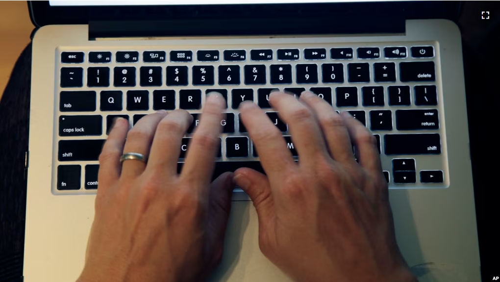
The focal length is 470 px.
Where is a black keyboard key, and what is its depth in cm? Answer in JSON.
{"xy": [412, 144], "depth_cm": 34.4}
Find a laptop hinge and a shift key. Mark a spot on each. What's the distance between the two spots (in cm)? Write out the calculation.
Laptop hinge: pixel (246, 28), depth ≈ 35.8 cm
Shift key: pixel (79, 150), depth ≈ 33.8 cm
Offset across the image ≈ 15.0 cm
Depth offset = 35.8 - 33.8 = 2.0 cm
Straight-line distance = sqrt(offset across the image^2 + depth offset^2) = sqrt(15.0^2 + 2.0^2) = 15.1 cm
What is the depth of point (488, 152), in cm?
36.1
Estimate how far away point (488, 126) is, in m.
0.36
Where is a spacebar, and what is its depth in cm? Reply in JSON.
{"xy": [230, 167], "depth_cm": 33.8}
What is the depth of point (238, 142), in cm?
34.0
